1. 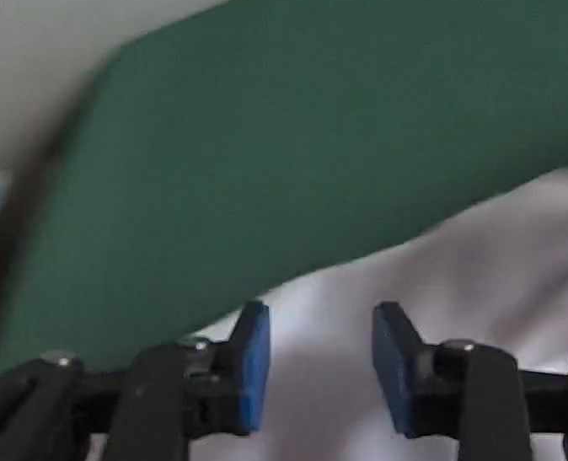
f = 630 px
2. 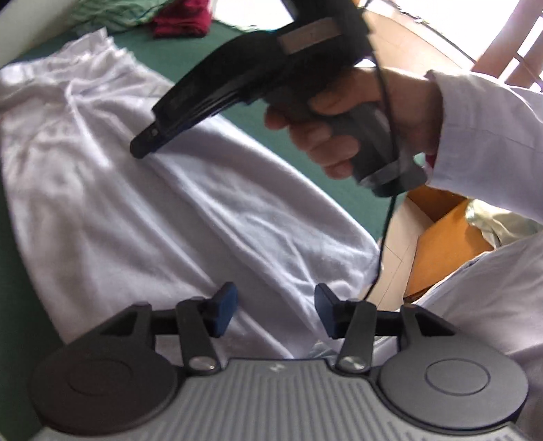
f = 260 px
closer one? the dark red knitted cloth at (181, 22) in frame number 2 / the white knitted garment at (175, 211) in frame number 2 the white knitted garment
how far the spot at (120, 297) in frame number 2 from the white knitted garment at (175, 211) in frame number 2 approximately 7.3 cm
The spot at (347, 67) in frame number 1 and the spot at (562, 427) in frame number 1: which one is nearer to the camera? the spot at (562, 427) in frame number 1
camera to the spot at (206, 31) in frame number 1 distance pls approximately 37.9 cm
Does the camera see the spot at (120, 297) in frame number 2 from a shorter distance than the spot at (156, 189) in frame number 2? yep
